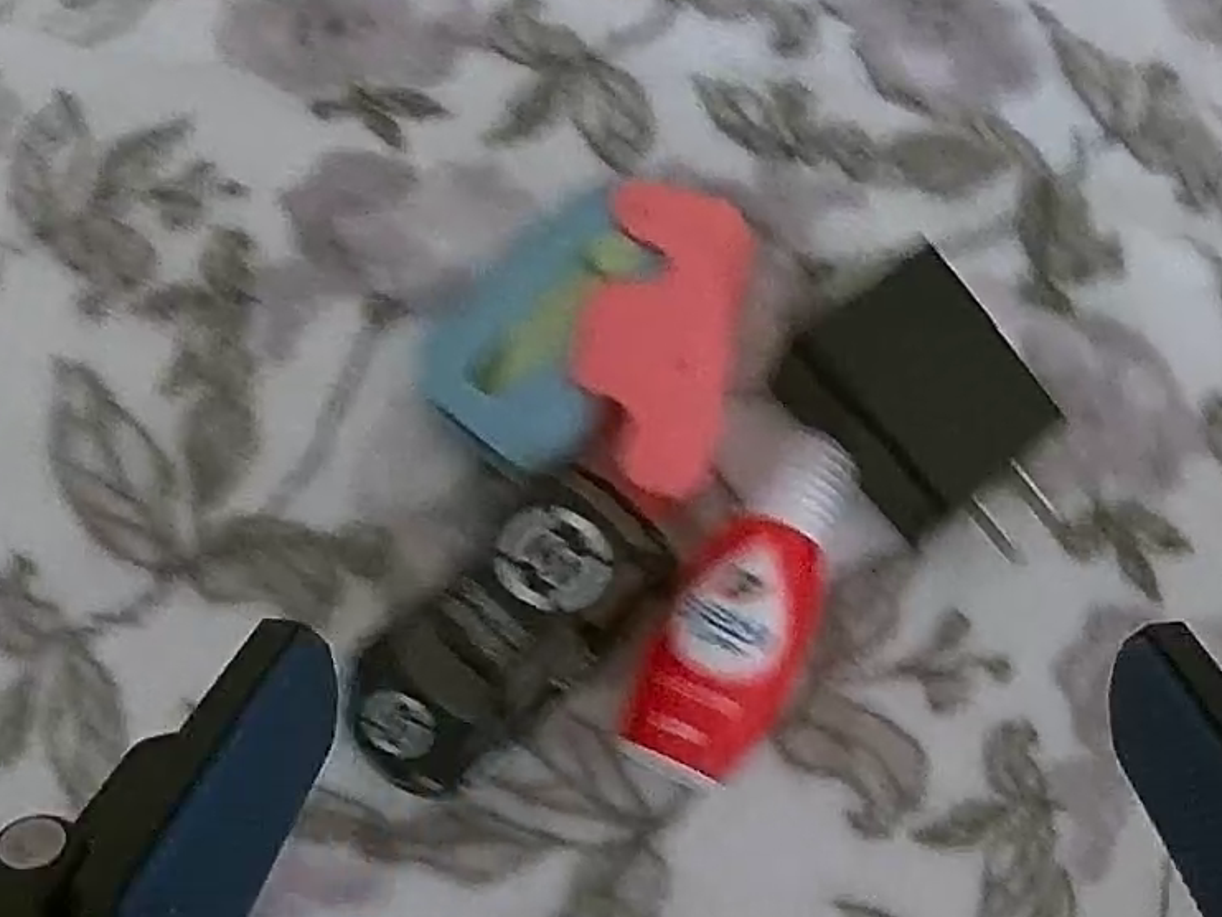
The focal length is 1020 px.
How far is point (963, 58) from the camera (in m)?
0.266
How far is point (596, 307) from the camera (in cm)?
20.4
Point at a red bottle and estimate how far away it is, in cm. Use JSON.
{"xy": [724, 660], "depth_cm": 17.5}
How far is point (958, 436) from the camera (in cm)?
19.4
